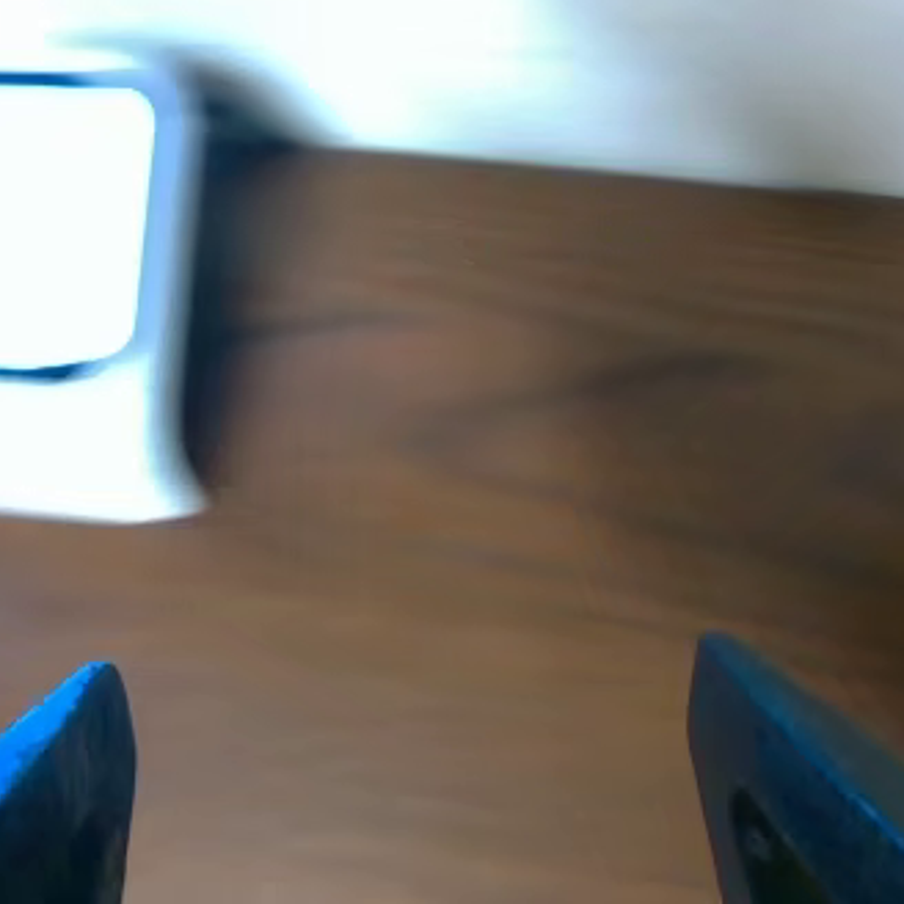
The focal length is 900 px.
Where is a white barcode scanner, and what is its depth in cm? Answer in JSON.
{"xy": [15, 163], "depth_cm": 25.9}
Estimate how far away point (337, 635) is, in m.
0.27
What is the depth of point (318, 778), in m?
0.26
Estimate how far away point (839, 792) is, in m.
0.07
